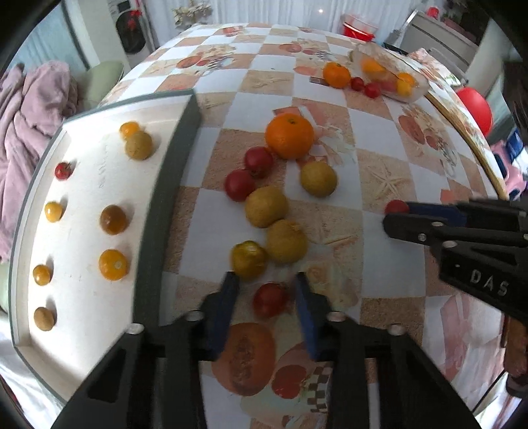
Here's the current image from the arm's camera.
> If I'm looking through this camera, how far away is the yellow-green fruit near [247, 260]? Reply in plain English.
From where the picture was taken, the yellow-green fruit near [247, 260] is about 0.115 metres away.
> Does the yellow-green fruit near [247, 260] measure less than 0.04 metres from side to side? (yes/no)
Yes
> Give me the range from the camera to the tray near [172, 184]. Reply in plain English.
The tray near [172, 184] appears at a camera distance of 0.133 metres.
